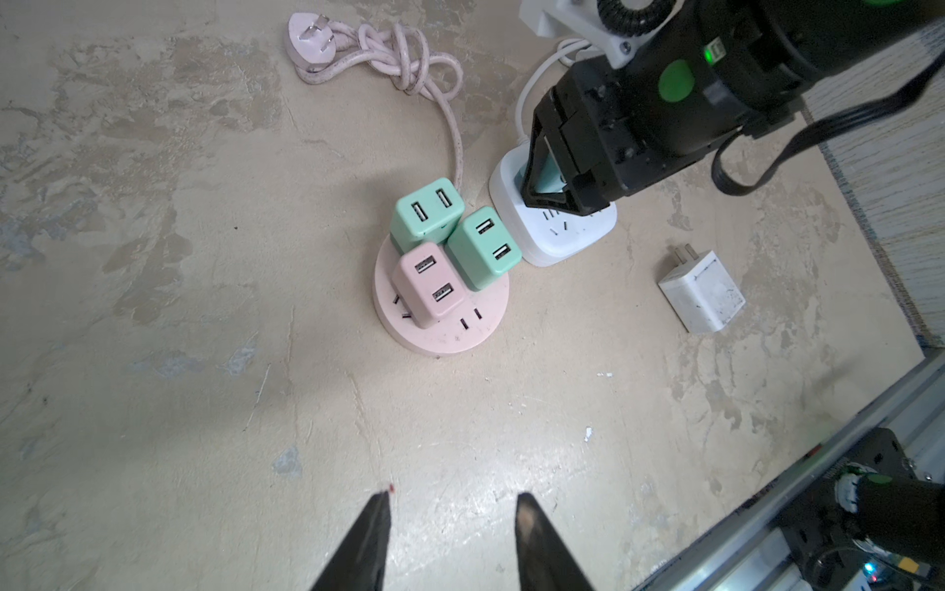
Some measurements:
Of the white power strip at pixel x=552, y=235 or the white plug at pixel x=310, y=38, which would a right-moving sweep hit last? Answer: The white power strip.
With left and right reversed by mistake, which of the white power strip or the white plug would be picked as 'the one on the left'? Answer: The white power strip.
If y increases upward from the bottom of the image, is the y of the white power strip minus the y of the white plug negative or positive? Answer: Negative.
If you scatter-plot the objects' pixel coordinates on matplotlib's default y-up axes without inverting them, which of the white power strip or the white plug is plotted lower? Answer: The white plug.
